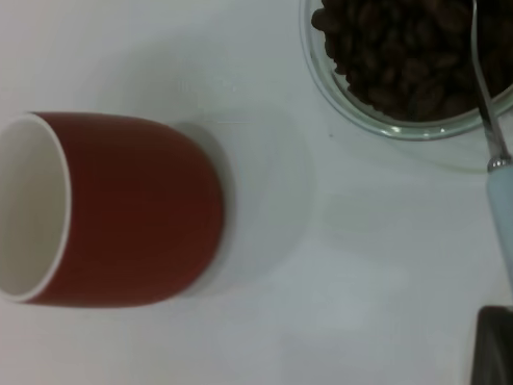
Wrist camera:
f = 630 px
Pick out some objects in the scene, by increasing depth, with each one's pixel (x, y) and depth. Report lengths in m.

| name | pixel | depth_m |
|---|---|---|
| brown coffee bean | [441, 60] | 0.175 |
| brown coffee bean | [454, 18] | 0.177 |
| brown coffee bean | [414, 71] | 0.178 |
| brown coffee bean | [427, 34] | 0.179 |
| brown coffee bean | [382, 96] | 0.182 |
| brown coffee bean | [388, 76] | 0.182 |
| brown coffee bean | [322, 20] | 0.195 |
| brown coffee bean | [330, 46] | 0.196 |

